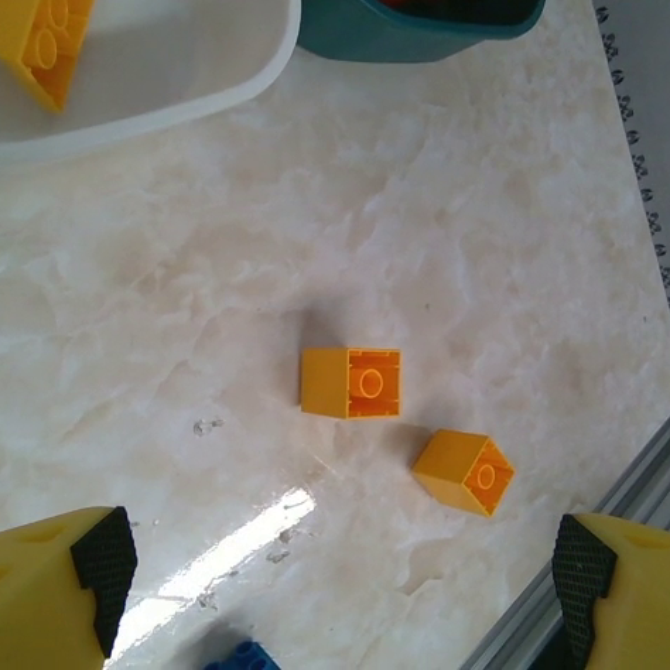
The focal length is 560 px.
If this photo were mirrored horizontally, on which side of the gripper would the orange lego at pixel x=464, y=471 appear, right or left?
left

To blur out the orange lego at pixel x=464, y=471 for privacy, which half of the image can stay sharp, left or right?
left

